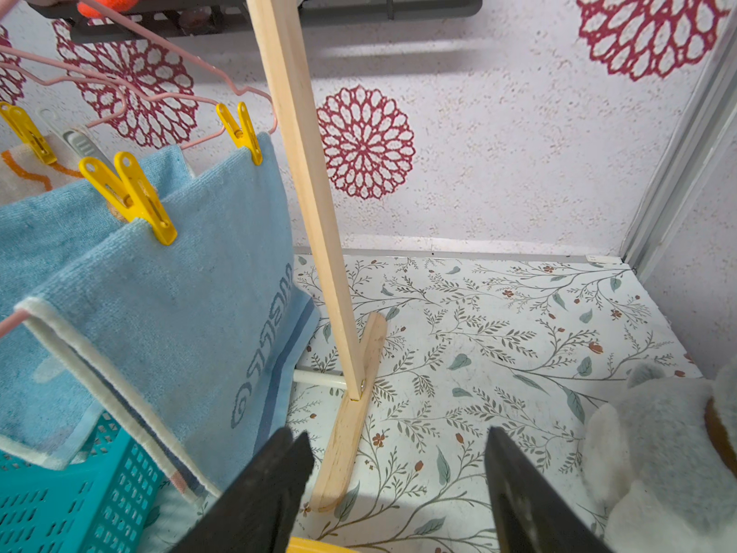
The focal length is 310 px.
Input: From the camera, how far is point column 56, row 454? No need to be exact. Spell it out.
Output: twenty-six centimetres
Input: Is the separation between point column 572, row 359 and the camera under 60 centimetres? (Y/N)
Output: Y
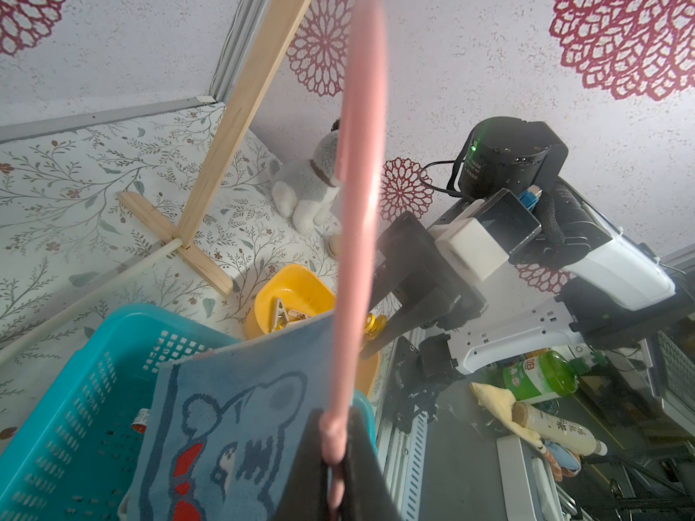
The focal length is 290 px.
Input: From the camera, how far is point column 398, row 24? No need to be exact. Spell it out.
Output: sixty centimetres
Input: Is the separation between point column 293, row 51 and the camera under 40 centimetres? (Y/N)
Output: N
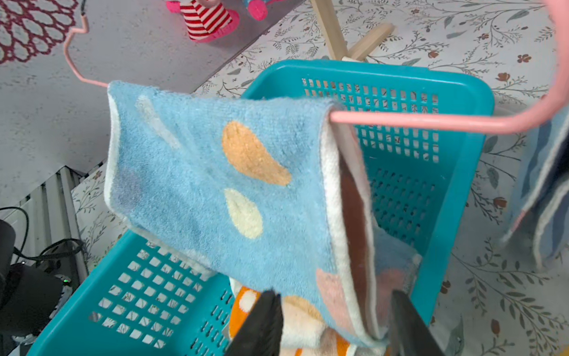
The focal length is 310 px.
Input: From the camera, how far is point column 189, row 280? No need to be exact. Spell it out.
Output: thirty-five centimetres
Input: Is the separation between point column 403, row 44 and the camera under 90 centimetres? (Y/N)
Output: Y
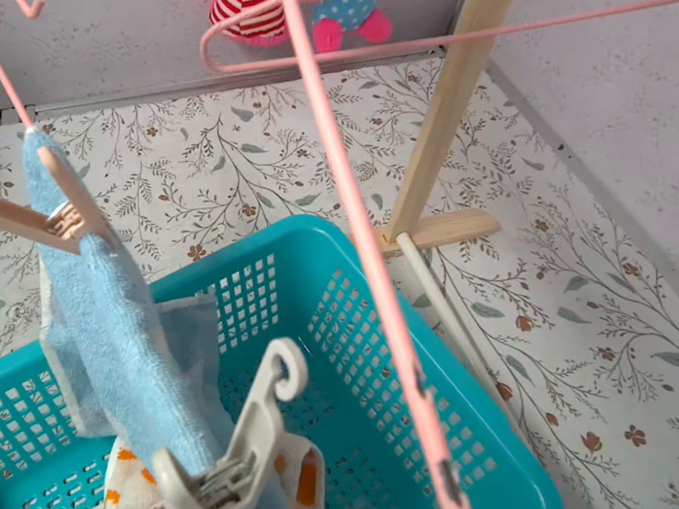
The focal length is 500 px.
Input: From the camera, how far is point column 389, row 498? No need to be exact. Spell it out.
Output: thirty-nine centimetres
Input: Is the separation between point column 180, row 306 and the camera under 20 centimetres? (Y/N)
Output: N
